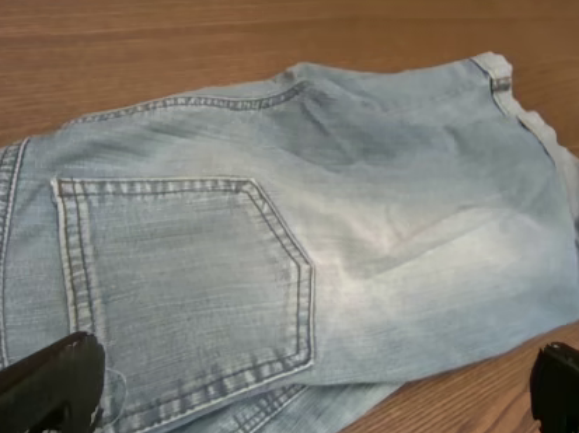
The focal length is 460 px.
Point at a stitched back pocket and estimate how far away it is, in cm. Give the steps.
Location: (189, 271)
Edge pixels: (70, 313), (312, 283)
Apparent size = sqrt((312 - 70)^2 + (313 - 283)^2) = 244 px
Actual size ≈ 12.6 cm
Distance = focal length * actual size / apparent size = 460 * 12.6 / 244 = 23.8 cm
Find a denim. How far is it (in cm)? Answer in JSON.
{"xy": [306, 233], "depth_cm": 28.4}
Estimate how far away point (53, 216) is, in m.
0.23
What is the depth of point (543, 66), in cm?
57.9
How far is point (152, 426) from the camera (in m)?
0.20
